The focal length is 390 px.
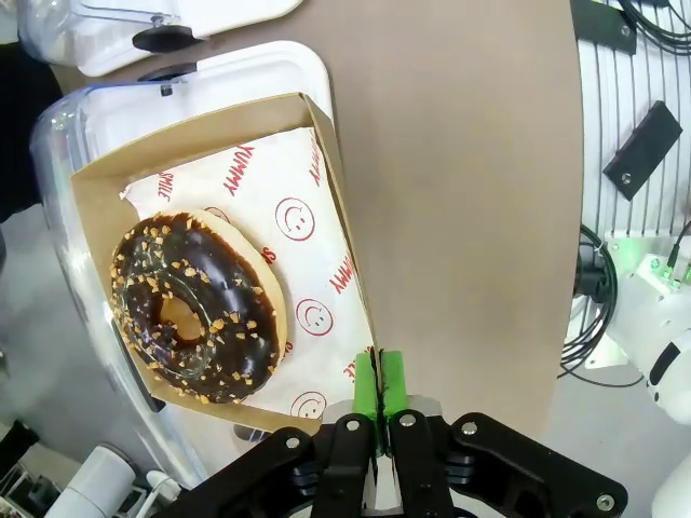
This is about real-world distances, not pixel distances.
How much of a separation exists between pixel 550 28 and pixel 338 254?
0.322 m

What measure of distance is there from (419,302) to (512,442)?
0.334 meters

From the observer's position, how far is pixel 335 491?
0.081 meters

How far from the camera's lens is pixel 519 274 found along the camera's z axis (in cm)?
39.1

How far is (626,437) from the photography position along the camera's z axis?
110.3 centimetres

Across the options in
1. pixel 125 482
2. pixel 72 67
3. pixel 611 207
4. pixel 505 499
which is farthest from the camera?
pixel 125 482

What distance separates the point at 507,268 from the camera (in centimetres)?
39.1

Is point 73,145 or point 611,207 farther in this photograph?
point 611,207

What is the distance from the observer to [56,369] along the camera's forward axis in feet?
6.924

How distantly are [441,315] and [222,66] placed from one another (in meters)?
0.348

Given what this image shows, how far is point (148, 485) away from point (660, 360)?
3.275 metres

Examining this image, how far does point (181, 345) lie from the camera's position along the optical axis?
157 millimetres

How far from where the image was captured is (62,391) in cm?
220.9

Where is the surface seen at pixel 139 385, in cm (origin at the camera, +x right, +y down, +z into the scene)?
(-16.4, 9.8, 27.5)

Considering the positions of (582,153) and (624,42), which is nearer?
(582,153)

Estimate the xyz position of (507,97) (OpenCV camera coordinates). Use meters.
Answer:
(0.154, -0.156, 0.323)

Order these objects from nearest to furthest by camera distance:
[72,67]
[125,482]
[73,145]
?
1. [73,145]
2. [72,67]
3. [125,482]

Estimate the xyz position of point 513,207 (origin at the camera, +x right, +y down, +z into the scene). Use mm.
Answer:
(169, -57, 364)

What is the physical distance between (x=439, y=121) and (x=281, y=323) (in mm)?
273

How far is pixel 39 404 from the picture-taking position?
2430 millimetres

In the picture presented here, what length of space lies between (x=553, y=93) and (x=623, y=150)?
217mm

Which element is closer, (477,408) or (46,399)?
(477,408)

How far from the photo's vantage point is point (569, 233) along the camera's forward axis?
1.191 ft
